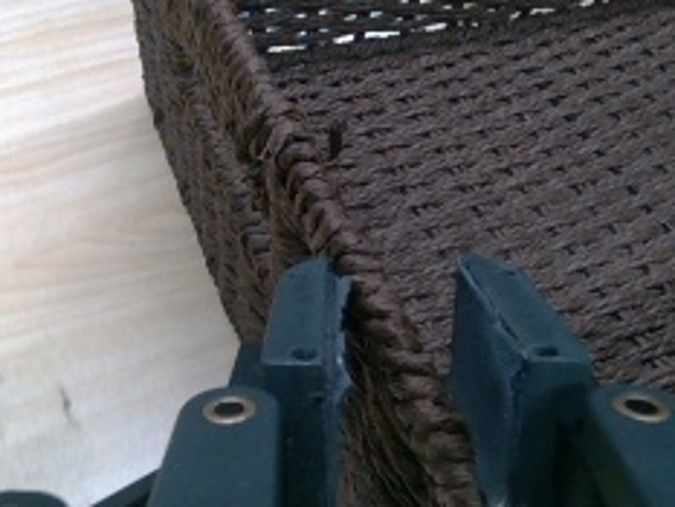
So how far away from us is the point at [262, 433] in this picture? Roughly 66 mm
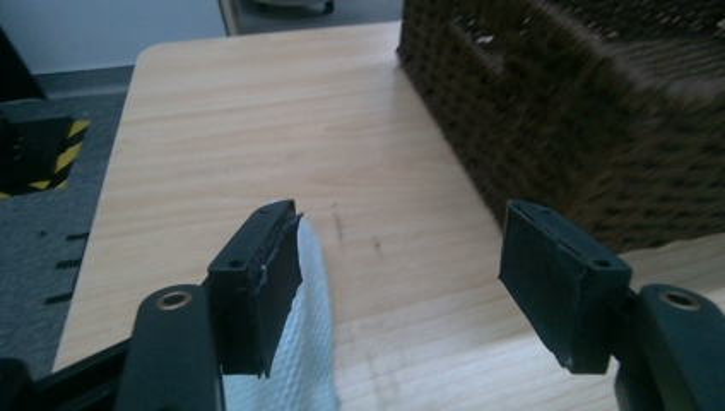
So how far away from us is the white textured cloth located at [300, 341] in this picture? Roughly 172 mm
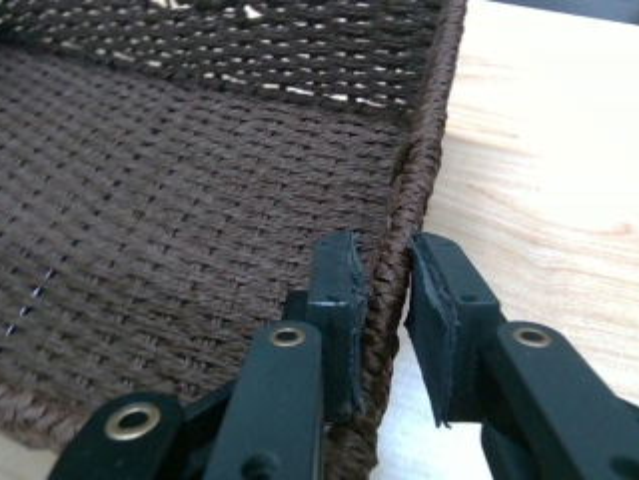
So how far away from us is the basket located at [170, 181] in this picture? Roughly 269 mm
